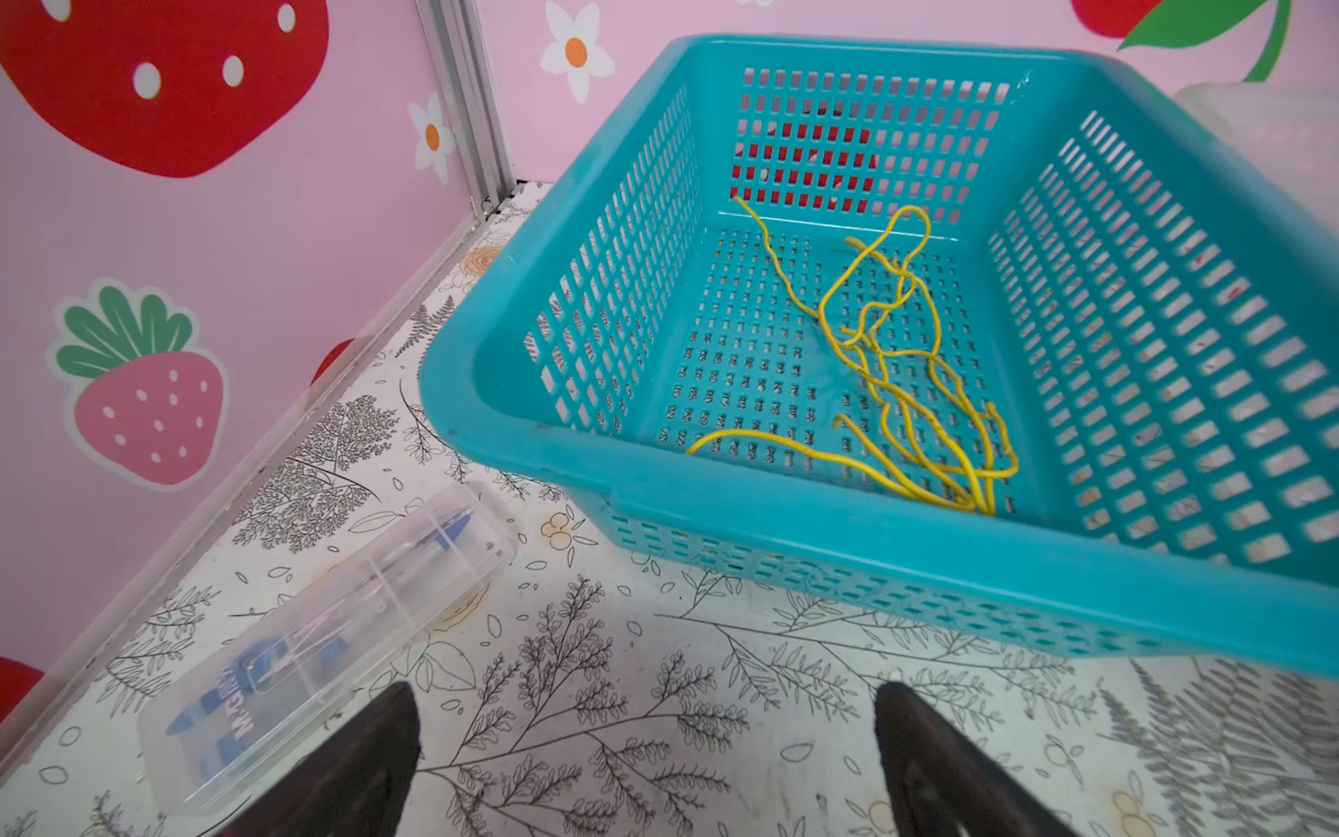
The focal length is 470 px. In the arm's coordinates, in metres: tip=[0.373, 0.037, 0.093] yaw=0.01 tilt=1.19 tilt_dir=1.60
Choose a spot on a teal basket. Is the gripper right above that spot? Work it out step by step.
Teal basket: at (797, 521)
Spot straight below the gripper: (656, 779)
Offset right in the picture ≈ 0.032 m
Offset up in the picture ≈ 0.027 m
Picture right, in the arm's axes = (cos(yaw), sin(yaw)) = (cos(0.01), sin(0.01)) = (1.000, 0.010)
Picture up, in the arm's axes = (-sin(yaw), cos(yaw)) = (-0.010, 1.000)
Move = offset right · picture right + offset up · picture up = 0.032 · (1.000, 0.010) + 0.027 · (-0.010, 1.000) = (0.032, 0.027) m
Target = tip + move = (0.373, 0.037) + (0.032, 0.027) = (0.405, 0.064) m
Length of the move = √(0.032² + 0.027²) = 0.042 m
Lined up (within 0.02 m)? 0.042 ≥ 0.02, so no
